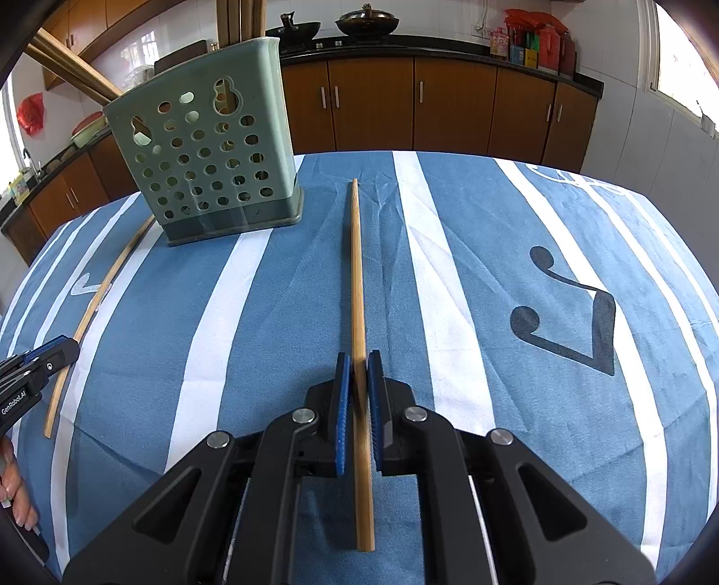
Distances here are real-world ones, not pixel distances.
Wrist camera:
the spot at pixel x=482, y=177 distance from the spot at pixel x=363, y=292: 8.0 inches.
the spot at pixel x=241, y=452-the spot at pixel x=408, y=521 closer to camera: The spot at pixel x=241, y=452.
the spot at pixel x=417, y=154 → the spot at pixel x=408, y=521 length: 13.1 inches.
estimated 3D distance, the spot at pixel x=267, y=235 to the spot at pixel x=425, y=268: 4.8 inches.
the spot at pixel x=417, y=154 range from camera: 11.5 inches.
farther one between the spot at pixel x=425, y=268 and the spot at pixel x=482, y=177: The spot at pixel x=482, y=177.
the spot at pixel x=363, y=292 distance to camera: 6.4 inches.
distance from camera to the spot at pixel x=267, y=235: 8.0 inches.
